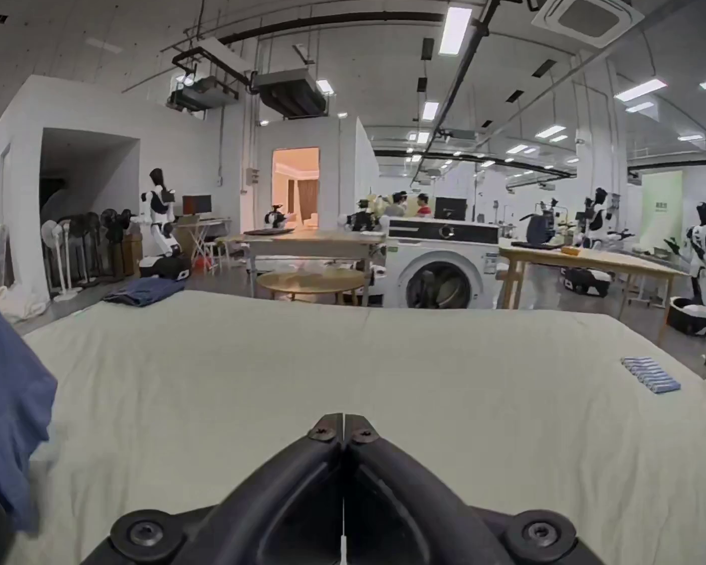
farther from camera (pixel (220, 377) vs pixel (505, 418)) ... Pixel (220, 377)
pixel (169, 267) compared to pixel (167, 395), nearer ... Pixel (167, 395)
further back: pixel (414, 324) or pixel (592, 275) ... Pixel (592, 275)
camera range to pixel (517, 363) ... 585 millimeters
spatial distance pixel (167, 395) to pixel (169, 267) ... 3427 millimeters
